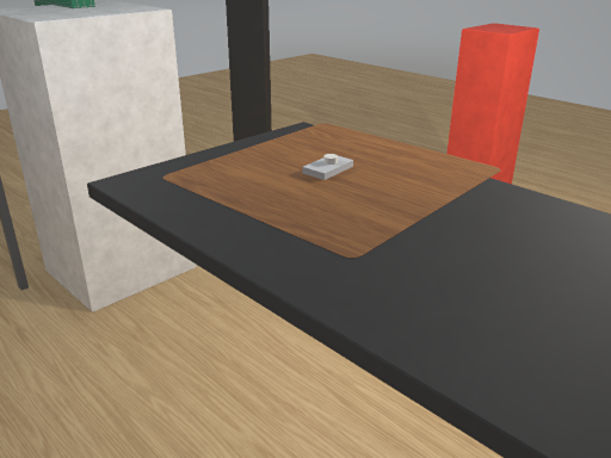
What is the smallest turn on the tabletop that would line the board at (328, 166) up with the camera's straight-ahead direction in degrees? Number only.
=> 39
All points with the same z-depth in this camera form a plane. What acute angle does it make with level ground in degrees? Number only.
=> 63
